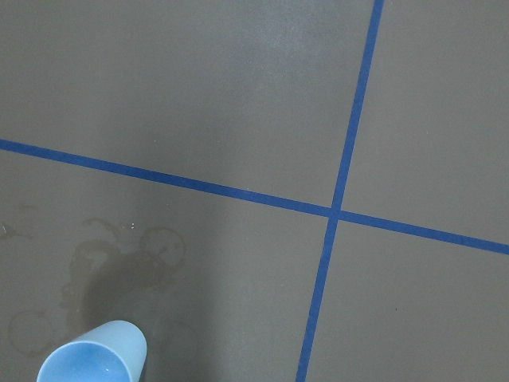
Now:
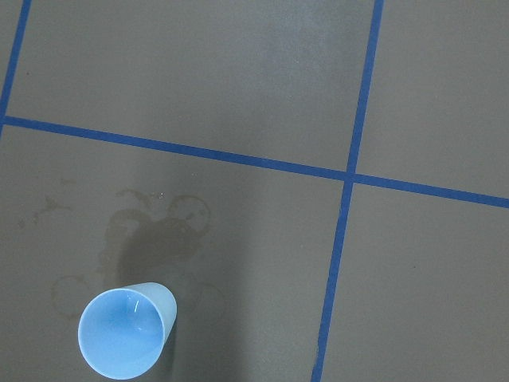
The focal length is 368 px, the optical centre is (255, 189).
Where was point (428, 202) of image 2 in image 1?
[414, 242]
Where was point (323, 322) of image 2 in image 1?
[300, 364]
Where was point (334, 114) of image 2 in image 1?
[321, 146]
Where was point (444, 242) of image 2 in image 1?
[427, 284]
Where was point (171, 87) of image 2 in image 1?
[146, 108]
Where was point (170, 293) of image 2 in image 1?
[140, 332]
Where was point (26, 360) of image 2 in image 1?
out of view
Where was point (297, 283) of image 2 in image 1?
[275, 323]
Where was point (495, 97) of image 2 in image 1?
[487, 136]
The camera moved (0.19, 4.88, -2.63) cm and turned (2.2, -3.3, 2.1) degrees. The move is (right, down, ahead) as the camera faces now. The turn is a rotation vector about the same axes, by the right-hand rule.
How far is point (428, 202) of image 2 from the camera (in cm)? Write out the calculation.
In image 1: (414, 242)
Lens distortion: small
Corrected for the turn = (414, 242) rotated by (-2.2, 3.3, -2.1) degrees = (443, 252)
Parallax in y = 252 − 202 = 50 px
Pixels from centre = 252 − 189 = 63 px
Depth = (focal length × move down − pixels from centre × move ahead) / parallax = (368 × 4.88 − 63 × (-2.63)) / 50 = (1795.84 − (-165.69)) / 50 = 1961.53 / 50 = 39.2 cm
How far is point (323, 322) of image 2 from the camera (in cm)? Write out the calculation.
In image 1: (300, 364)
Lens distortion: small
Corrected for the turn = (300, 364) rotated by (-2.2, 3.3, -2.1) degrees = (330, 381)
Parallax in y = 381 − 322 = 59 px
Pixels from centre = 381 − 189 = 192 px
Depth = (focal length × move down − pixels from centre × move ahead) / parallax = (368 × 4.88 − 192 × (-2.63)) / 59 = (1795.84 − (-504.96)) / 59 = 2300.8 / 59 = 39.0 cm
